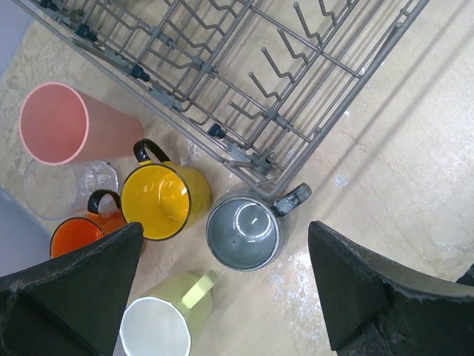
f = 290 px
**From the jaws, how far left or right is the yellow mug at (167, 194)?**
3.7 inches to the left

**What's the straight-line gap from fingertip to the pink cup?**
12.1 inches

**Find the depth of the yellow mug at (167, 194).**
16.1 inches

